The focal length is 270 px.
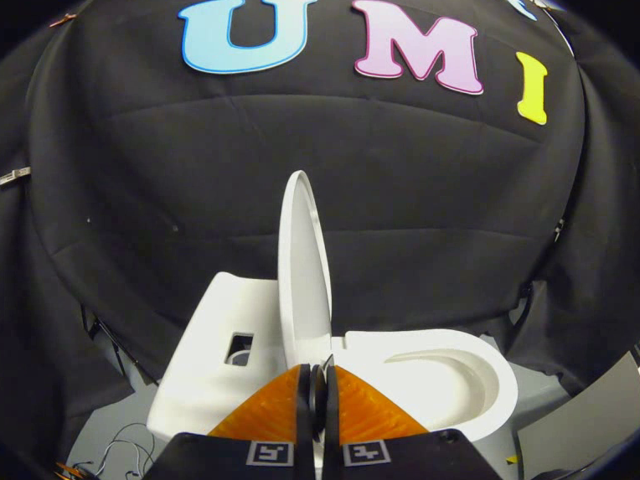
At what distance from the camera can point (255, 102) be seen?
570mm

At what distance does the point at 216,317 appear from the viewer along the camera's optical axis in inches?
16.68

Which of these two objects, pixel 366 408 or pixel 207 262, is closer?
pixel 366 408

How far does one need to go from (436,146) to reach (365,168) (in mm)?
229

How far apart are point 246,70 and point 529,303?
1515 mm

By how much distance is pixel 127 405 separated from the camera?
1.135 m

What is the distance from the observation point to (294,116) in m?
0.605

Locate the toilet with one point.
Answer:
[363, 368]

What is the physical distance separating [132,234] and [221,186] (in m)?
0.377

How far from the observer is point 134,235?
2.383 feet

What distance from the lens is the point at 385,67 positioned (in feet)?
1.819

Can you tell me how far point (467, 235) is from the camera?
0.832m

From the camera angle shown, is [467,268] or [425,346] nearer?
[425,346]

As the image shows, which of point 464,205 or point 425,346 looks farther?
point 464,205

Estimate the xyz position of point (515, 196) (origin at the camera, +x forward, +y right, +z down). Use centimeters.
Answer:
(77.2, 70.4, -19.2)

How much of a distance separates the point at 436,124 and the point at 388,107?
15.0 cm

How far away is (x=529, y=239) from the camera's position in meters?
0.874

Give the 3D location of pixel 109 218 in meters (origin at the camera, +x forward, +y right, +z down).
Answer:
(0.681, -0.691, -0.094)
